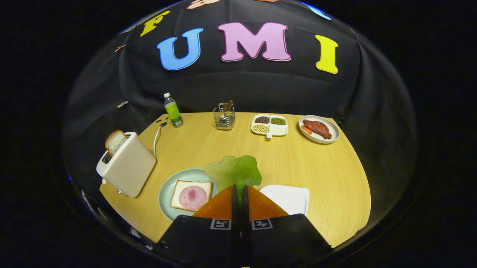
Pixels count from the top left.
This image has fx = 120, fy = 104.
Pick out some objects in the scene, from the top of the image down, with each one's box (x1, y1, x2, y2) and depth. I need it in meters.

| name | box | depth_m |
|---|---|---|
| green plastic bottle | [164, 93, 183, 128] | 0.520 |
| metal wire basket | [212, 102, 236, 130] | 0.525 |
| white divided tray | [251, 114, 288, 138] | 0.495 |
| round white plate | [298, 115, 340, 144] | 0.445 |
| cooked meat steak | [303, 119, 332, 139] | 0.451 |
| light green plate | [158, 169, 218, 221] | 0.270 |
| white bread slice | [170, 180, 213, 212] | 0.294 |
| slice of ham | [179, 186, 207, 210] | 0.261 |

